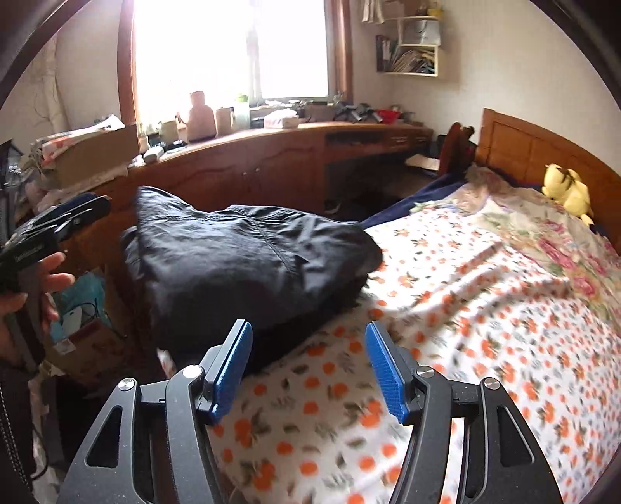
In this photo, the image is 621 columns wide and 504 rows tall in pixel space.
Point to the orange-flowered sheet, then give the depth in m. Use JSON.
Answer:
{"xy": [446, 349], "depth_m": 0.334}

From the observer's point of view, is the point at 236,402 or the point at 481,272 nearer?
the point at 236,402

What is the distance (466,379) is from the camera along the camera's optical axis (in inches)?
11.03

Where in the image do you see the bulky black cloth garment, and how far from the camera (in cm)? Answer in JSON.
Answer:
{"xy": [248, 267], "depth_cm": 26.1}

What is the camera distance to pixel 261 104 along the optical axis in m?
1.149

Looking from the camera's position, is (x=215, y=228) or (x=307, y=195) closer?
(x=215, y=228)

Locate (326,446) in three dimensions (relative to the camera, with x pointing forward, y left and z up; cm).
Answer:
(22.5, -2.2, -21.5)

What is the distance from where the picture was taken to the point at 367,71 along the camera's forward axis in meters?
1.372

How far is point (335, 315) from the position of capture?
0.385 m

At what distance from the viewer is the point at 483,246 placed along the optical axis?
55.7 centimetres

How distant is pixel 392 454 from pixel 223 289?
11.06 inches

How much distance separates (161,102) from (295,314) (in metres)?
1.167

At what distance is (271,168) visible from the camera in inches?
34.65

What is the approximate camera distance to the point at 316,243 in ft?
1.153

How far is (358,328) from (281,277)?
0.548 feet

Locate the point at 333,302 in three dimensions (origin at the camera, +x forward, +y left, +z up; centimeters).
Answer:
(37.7, -3.9, -5.9)

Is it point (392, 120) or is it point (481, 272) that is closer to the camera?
point (481, 272)

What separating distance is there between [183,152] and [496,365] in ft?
3.243

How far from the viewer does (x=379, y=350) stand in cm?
9.4
